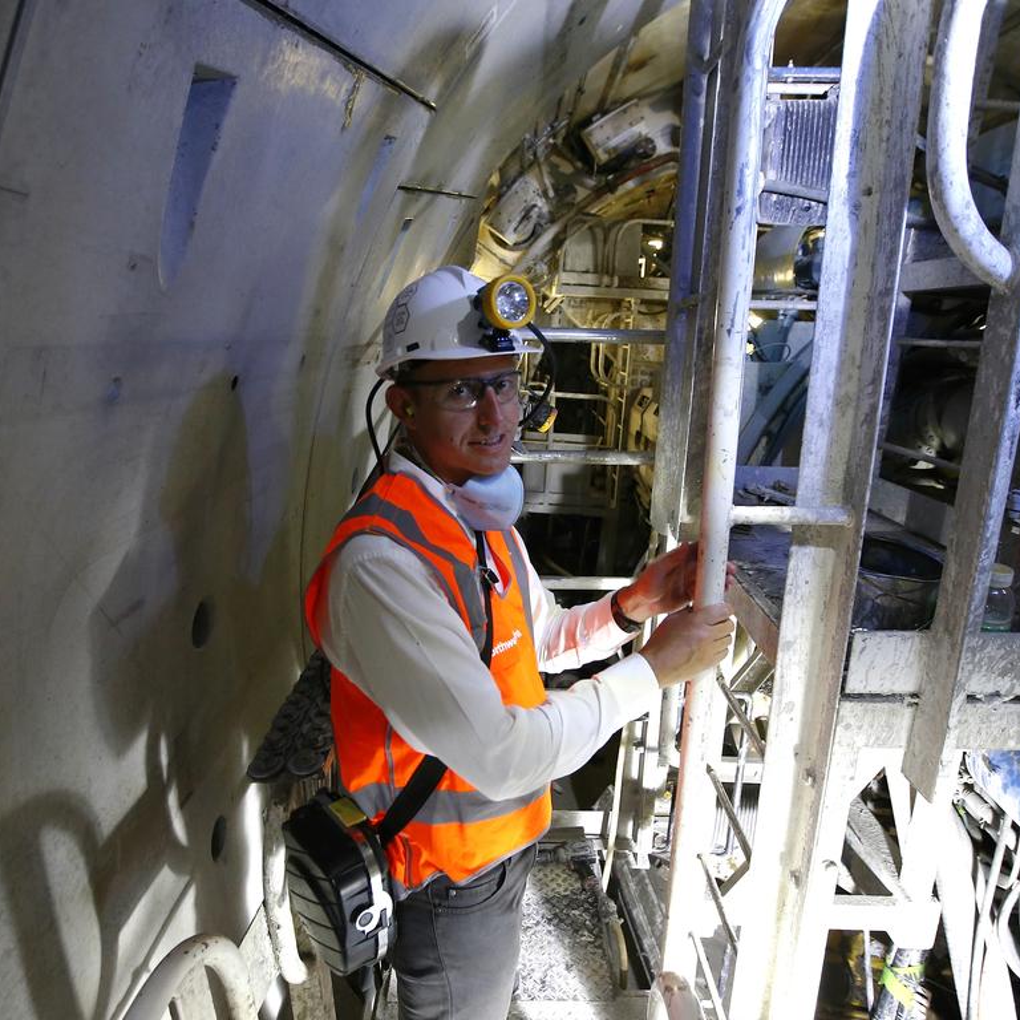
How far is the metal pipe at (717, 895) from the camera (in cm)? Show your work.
Edge pixels: (698, 854), (737, 947)
Real size ≈ 30.2 cm
Size in pixels = √((737 - 698)² + (947 - 854)²) = 101 px
Focal length ≈ 780 px
Depth = focal length · real size / size in pixels = 780 · 30.2 / 101 = 233.2 cm
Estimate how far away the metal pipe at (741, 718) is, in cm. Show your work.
Edge pixels: (717, 674), (764, 751)
Real size ≈ 26.8 cm
Size in pixels = √((764 - 717)² + (751 - 674)²) = 90 px
Depth = focal length · real size / size in pixels = 780 · 26.8 / 90 = 232.3 cm
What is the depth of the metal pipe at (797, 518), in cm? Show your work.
Edge pixels: (729, 516), (850, 518)
Real size ≈ 29.5 cm
Size in pixels = √((850 - 729)² + (518 - 516)²) = 121 px
Depth = focal length · real size / size in pixels = 780 · 29.5 / 121 = 190.2 cm
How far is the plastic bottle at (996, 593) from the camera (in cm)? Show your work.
Edge pixels: (1006, 565), (994, 631)
Real size ≈ 16.8 cm
Size in pixels = √((1006 - 994)² + (631 - 565)²) = 67 px
Depth = focal length · real size / size in pixels = 780 · 16.8 / 67 = 195.6 cm
